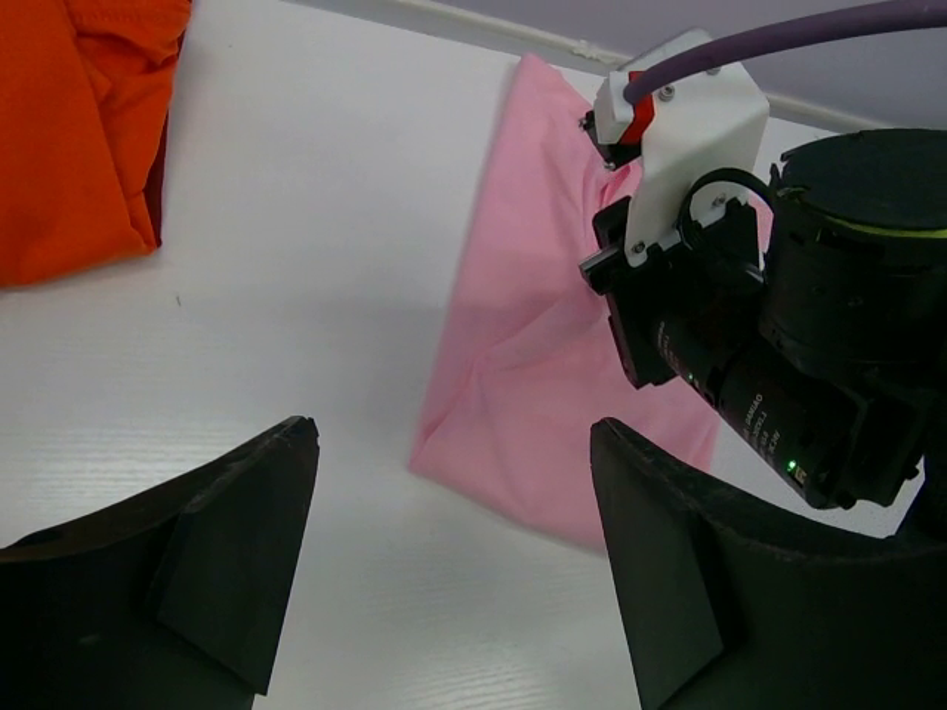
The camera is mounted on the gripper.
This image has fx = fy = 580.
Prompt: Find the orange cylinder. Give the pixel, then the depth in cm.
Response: I can't tell, because I don't see any orange cylinder.

Prompt: Is the bright orange t-shirt at (74, 133) located on the left relative to the gripper in this image? Yes or no?
Response: Yes.

